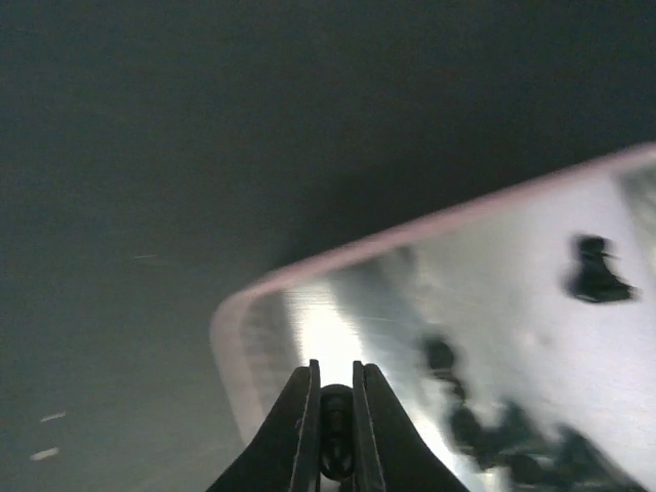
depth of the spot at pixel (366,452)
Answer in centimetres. 6.1
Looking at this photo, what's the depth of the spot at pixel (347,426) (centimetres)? 8.1
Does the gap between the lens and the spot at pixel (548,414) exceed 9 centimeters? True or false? true
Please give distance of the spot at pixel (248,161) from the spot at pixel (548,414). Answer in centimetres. 15.2
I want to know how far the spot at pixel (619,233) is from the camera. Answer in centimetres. 14.6
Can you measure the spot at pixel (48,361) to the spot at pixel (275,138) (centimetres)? 13.6
